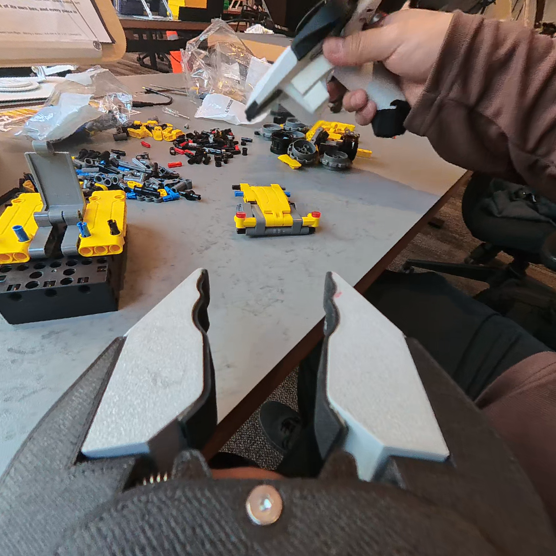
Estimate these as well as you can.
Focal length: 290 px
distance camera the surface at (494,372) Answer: 27.7 cm
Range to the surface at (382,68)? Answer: 30.4 cm
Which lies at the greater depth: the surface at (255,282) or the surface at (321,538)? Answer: The surface at (255,282)
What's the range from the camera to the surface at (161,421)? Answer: 6.4 cm
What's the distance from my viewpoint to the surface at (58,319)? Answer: 16.5 cm
